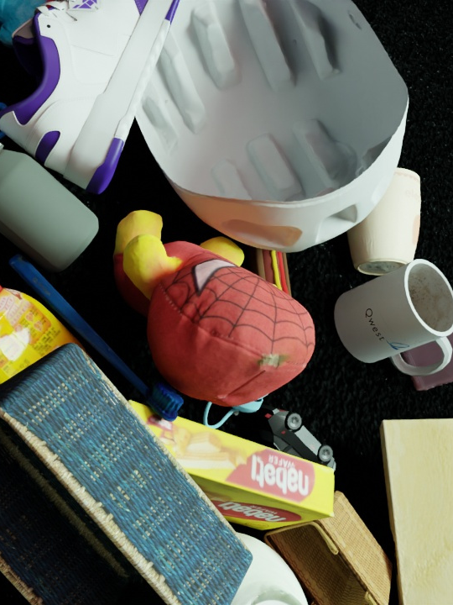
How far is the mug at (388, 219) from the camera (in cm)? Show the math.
Endpoints: (420, 181), (354, 267)
True size ≈ 12.3 cm
Apparent size = sqrt((420 - 354)^2 + (267 - 181)^2) = 108 px
Focal length ≈ 770 px
Distance = focal length * true size / apparent size = 770 * 12.3 / 108 = 87.7 cm
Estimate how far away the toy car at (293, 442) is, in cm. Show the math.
Endpoints: (260, 412), (336, 469)
True size ≈ 8.6 cm
Apparent size = sqrt((336 - 260)^2 + (469 - 412)^2) = 95 px
Distance = focal length * true size / apparent size = 770 * 8.6 / 95 = 69.7 cm
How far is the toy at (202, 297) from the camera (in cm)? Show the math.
Endpoints: (117, 226), (291, 380)
True size ≈ 18.0 cm
Apparent size = sqrt((291 - 117)^2 + (380 - 226)^2) = 232 px
Distance = focal length * true size / apparent size = 770 * 18.0 / 232 = 59.7 cm
